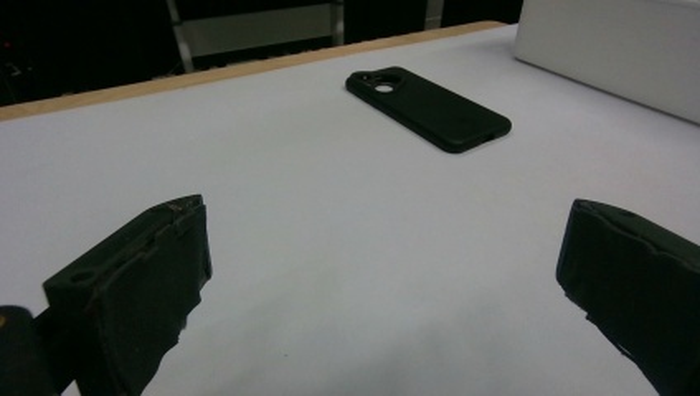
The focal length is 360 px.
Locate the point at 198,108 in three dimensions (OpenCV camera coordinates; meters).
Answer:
(-0.142, -0.085, 0.338)

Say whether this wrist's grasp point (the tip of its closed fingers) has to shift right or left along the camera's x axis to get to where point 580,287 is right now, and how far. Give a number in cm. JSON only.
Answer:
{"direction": "right", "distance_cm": 4.5}

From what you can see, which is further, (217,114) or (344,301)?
(217,114)

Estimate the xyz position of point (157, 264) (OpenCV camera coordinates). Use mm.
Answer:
(-37, 13, 69)

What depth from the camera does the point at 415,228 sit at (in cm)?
21.8

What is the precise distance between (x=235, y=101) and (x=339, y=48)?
0.26m

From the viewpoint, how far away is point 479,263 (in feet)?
0.65

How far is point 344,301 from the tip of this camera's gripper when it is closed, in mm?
80

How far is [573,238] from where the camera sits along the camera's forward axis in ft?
0.28

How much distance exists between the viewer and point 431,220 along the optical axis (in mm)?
225

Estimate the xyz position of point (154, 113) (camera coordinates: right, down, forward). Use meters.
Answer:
(-0.179, -0.078, 0.328)

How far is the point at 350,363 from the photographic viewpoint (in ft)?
0.50

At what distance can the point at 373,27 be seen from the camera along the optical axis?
2.34 metres

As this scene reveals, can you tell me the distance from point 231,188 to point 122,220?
67 mm

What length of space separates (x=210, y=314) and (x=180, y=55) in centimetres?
162.9

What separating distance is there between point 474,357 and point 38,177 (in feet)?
0.98

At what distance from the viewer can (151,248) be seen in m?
0.07

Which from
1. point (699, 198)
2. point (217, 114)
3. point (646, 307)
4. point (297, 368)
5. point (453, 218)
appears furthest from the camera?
point (217, 114)

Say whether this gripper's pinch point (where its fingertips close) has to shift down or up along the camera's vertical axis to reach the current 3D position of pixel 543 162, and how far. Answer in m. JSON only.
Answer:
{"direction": "up", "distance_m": 0.034}

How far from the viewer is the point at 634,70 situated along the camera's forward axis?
0.35 meters

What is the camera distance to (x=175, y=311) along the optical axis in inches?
2.98

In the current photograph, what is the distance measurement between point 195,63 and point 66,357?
1.74 metres

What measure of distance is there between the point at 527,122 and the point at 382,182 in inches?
6.66

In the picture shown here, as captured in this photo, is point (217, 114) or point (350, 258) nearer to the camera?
point (350, 258)

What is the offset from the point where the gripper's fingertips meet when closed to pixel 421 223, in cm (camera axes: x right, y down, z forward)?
(3.5, 0.9, 10.9)

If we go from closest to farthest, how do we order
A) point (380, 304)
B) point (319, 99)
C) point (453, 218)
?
1. point (380, 304)
2. point (453, 218)
3. point (319, 99)
